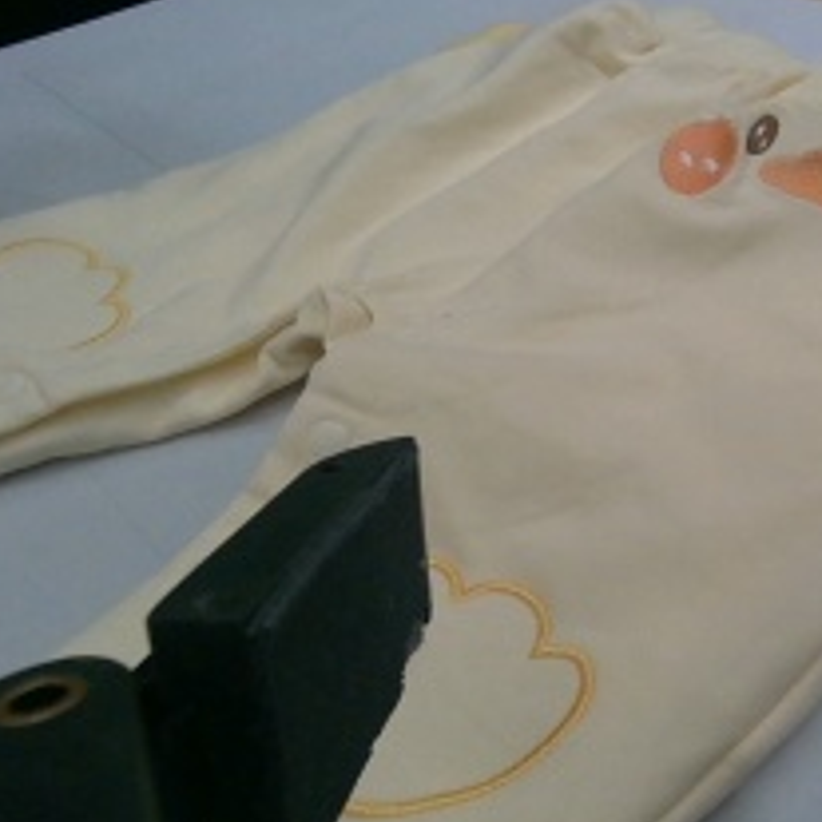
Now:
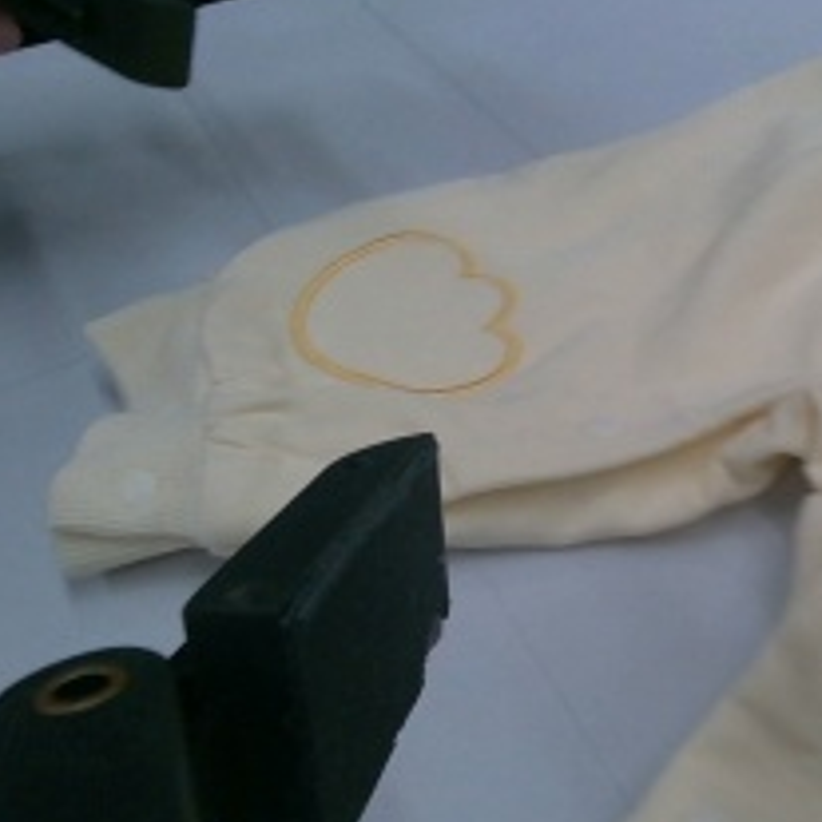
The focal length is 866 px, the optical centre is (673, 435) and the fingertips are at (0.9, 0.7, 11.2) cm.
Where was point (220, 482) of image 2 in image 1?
out of view
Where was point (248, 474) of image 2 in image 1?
out of view
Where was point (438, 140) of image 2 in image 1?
[82, 174]
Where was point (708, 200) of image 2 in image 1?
[302, 186]
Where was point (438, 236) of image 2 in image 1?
[62, 240]
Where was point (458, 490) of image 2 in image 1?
[51, 406]
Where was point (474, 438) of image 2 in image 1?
[69, 369]
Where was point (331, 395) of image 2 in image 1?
out of view
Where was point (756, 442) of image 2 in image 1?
[288, 333]
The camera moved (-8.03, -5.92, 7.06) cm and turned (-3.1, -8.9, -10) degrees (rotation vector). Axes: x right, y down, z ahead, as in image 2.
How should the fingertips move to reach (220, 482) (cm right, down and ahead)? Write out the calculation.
Same point in image 1: out of view, so can't triangulate
Estimated depth ≈ 18.1 cm
Right of the camera = (x - centre x) · depth / focal length = (220 - 673) · 18.1 / 866 = -9.5 cm
Down from the camera = (y - centre y) · depth / focal length = (482 - 435) · 18.1 / 866 = 1.0 cm
Offset = (right, down, depth) - fingertips = (-9.5, 1.0, 18.1) - (0.9, 0.7, 11.2) = (-10.4, 0.3, 6.9) cm
Between the fingers? no
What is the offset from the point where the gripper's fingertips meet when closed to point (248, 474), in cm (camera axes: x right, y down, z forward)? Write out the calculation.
Same point in image 1: out of view, so can't triangulate
Estimated depth ≈ 18.2 cm
Right of the camera = (x - centre x) · depth / focal length = (248 - 673) · 18.2 / 866 = -8.9 cm
Down from the camera = (y - centre y) · depth / focal length = (474 - 435) · 18.2 / 866 = 0.8 cm
Offset = (right, down, depth) - fingertips = (-8.9, 0.8, 18.2) - (0.9, 0.7, 11.2) = (-9.8, 0.1, 7.0) cm
Between the fingers? no
